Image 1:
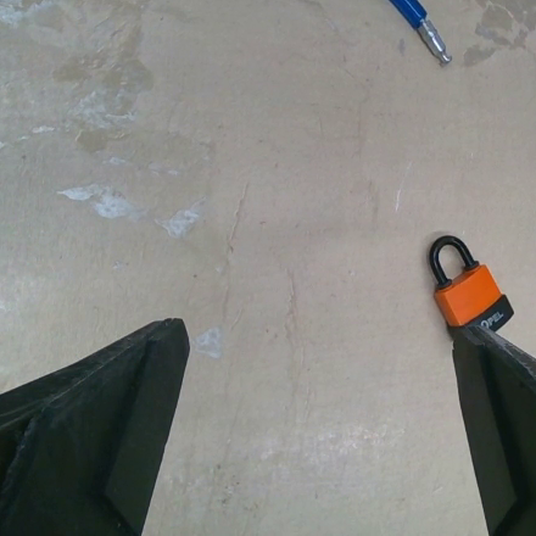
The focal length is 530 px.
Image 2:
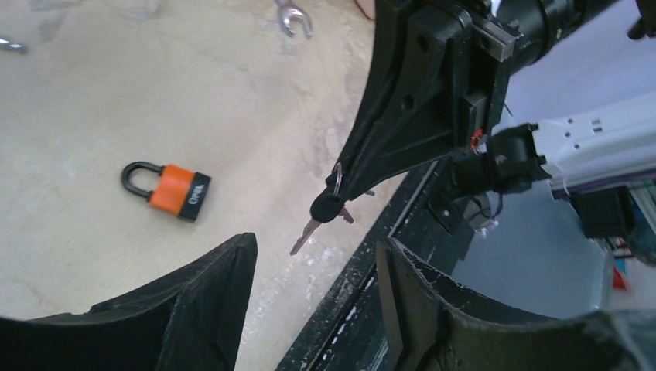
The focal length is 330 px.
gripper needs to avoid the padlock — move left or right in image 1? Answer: left
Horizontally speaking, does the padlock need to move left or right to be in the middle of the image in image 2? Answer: right
